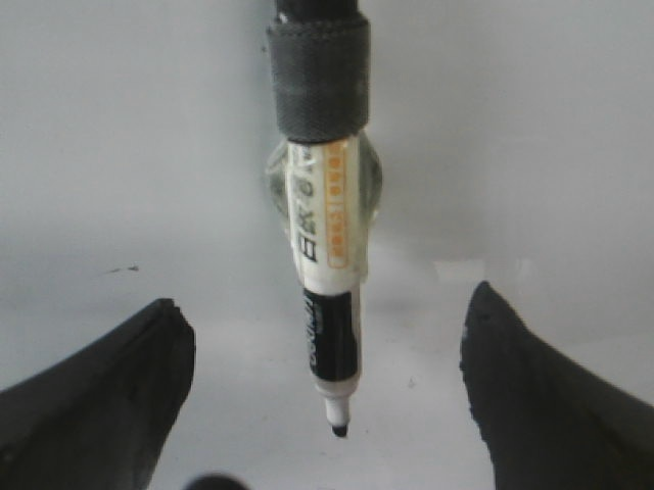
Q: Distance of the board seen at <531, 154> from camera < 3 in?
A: No
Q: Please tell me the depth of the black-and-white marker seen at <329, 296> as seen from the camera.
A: The black-and-white marker seen at <329, 296> sits about 123 mm away.
